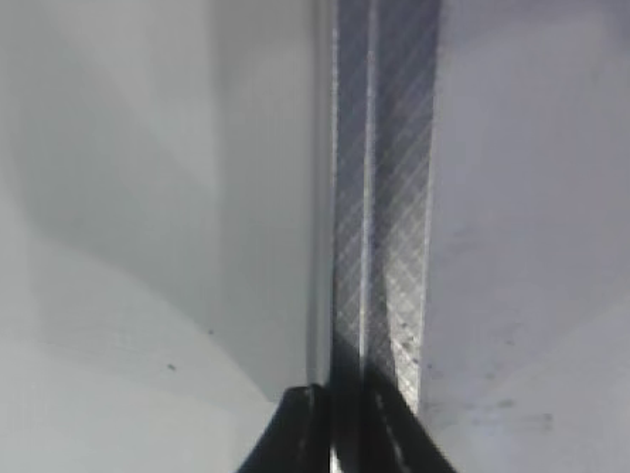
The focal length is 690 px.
Question: In this photo, does the spot at pixel (535,381) lie less than 20 centimetres from the point the shot was taken from?
Answer: yes

Question: What is the Euclidean distance between the spot at pixel (121,394) and the spot at pixel (7,425)?
Answer: 2.0 centimetres

Question: For this image, determine the depth of the spot at pixel (7,425).
Answer: 12.4 centimetres

Question: What distance is the spot at pixel (121,394) from the camera at?
Answer: 12.5 centimetres

Question: distance camera the spot at pixel (164,105)
Answer: 11.0 centimetres

Question: What's the z-distance of the spot at pixel (255,147) from the camera?
Answer: 11.4 centimetres

Question: What distance is the spot at pixel (245,108) from the camera at?
Answer: 11.2 centimetres

Question: depth of the spot at pixel (446,394)
Answer: 12.7 centimetres

